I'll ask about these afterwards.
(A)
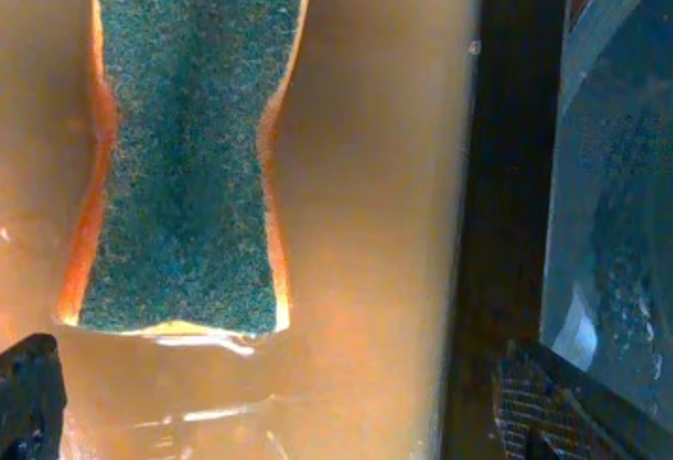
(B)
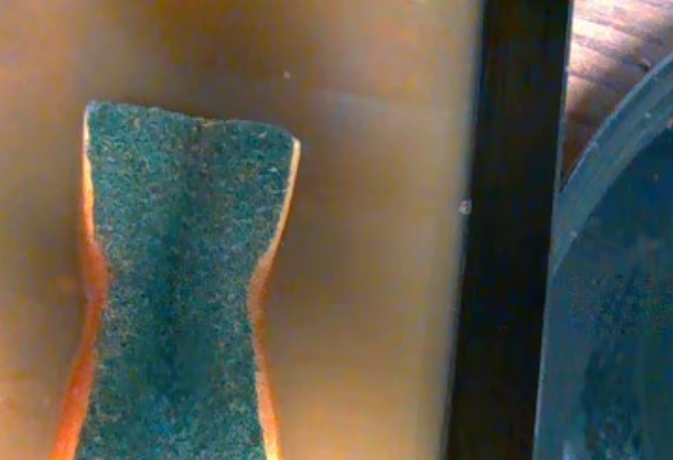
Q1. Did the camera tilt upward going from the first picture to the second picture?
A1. Yes.

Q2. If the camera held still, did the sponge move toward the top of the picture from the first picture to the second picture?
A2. No.

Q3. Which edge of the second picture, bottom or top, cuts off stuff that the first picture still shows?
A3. Bottom.

